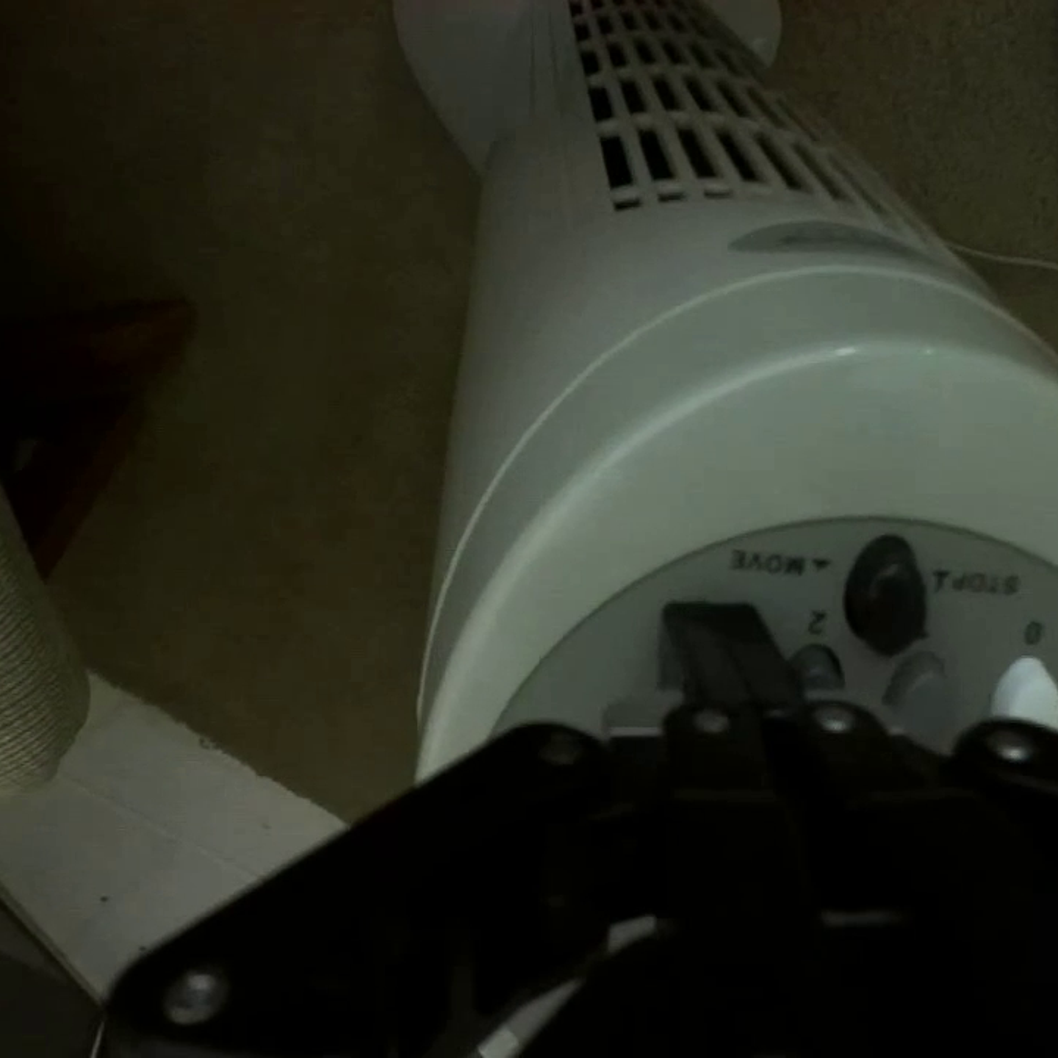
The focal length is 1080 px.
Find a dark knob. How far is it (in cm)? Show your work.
Pixel: (885, 595)
Edges: (844, 595), (926, 595)
Size in the image = 926 - 844 = 82 px
True size: about 1.3 cm
Depth = focal length * true size / size in the image = 1080 * 1.3 / 82 = 17.1 cm
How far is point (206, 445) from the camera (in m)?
0.96
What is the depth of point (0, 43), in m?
0.80
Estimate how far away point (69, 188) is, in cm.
85.2
